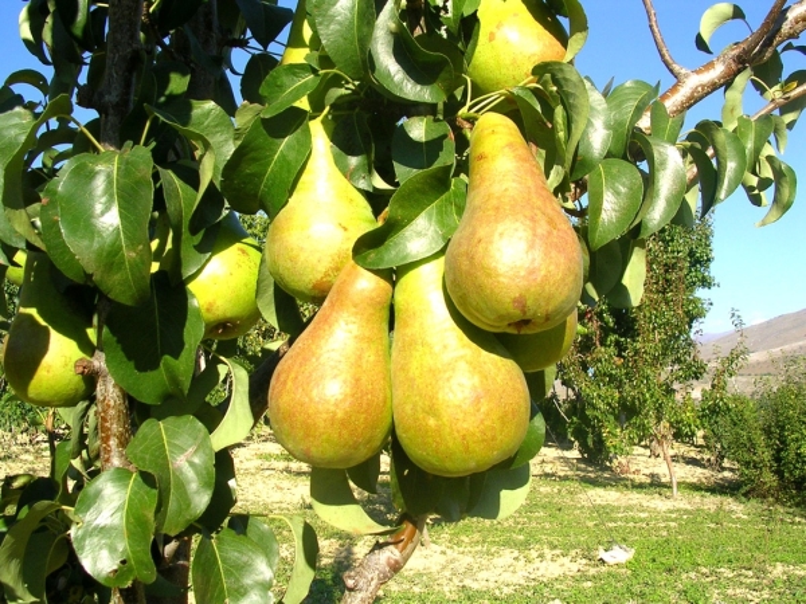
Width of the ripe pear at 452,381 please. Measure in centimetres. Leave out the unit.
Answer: 6.7
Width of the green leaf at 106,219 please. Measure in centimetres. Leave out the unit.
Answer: 6.1
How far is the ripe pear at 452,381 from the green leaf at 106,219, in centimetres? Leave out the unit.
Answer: 22.3
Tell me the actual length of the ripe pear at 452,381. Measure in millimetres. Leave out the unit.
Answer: 116
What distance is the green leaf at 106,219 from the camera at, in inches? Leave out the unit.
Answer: 26.4
